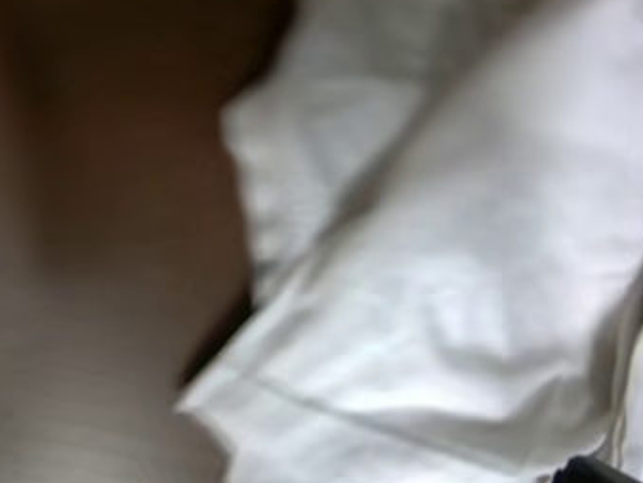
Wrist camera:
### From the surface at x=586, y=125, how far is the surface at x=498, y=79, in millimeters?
Roughly 30 mm

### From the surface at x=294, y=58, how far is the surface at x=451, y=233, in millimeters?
Roughly 71 mm

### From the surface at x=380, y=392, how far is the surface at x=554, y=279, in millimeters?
Roughly 70 mm

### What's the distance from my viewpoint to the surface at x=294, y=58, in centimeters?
Roughly 18.6 cm

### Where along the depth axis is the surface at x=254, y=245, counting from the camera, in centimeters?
Roughly 19.1 cm

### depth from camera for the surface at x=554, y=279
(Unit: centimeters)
Roughly 21.1 cm

